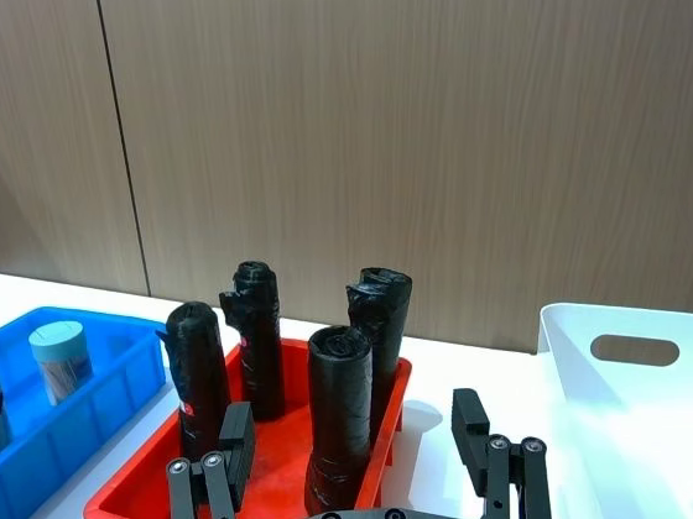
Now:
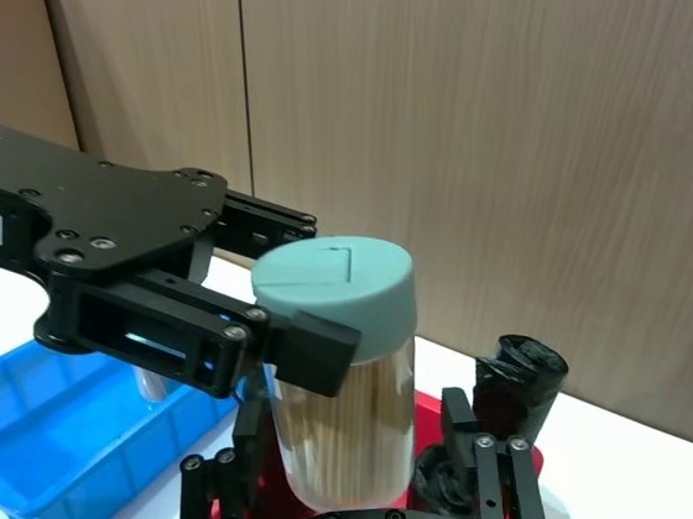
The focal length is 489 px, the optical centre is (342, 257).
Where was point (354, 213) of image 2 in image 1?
[234, 222]
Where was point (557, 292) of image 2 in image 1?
[407, 256]
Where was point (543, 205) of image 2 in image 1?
[384, 188]
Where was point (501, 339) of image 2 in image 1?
[363, 270]
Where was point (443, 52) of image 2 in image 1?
[289, 79]
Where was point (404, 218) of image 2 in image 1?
[277, 219]
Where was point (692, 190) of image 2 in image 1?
[479, 159]
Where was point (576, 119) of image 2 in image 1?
[394, 118]
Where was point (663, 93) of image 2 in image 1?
[446, 93]
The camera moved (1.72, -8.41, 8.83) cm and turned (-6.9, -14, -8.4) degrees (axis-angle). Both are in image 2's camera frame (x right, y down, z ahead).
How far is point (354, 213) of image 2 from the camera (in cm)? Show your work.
Match in image 1: (234, 222)
Lens distortion: small
With the camera's turn undone = (234, 222) rotated by (6.9, 14, 8.4) degrees = (365, 157)
Shift in y = 157 - 213 = -56 px
Pixels from centre = 157 - 257 = -100 px
Depth = (focal length × move down - pixels from centre × move ahead) / shift = (489 × (-8.41) - (-100) × 8.83) / (-56) = (-4112.49 - (-883)) / (-56) = -3229.49 / (-56) = 57.7 cm
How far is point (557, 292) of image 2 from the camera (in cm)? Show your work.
Match in image 1: (407, 256)
Lens distortion: small
With the camera's turn undone = (407, 256) rotated by (6.9, 14, 8.4) degrees = (540, 214)
Shift in y = 214 - 292 = -78 px
Pixels from centre = 214 - 257 = -43 px
Depth = (focal length × move down - pixels from centre × move ahead) / shift = (489 × (-8.41) - (-43) × 8.83) / (-78) = (-4112.49 - (-379.69)) / (-78) = -3732.8 / (-78) = 47.9 cm
